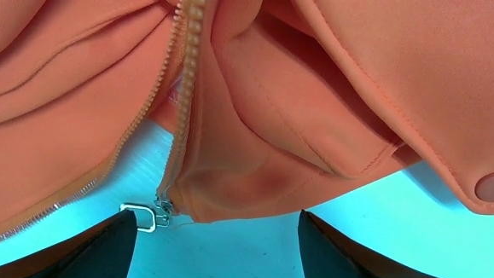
### Should a planner that only sees the left half of the picture be able to grasp the zipper teeth at (140, 115)?
yes

### Swinging the camera to the right, is the zipper teeth at (140, 115) lost from view earlier or later than the middle of the current shot?
earlier

### Turn the image a quarter turn counterclockwise. Which of the zipper slider at (160, 219) or the zipper teeth at (140, 115) would then be further right?
the zipper slider

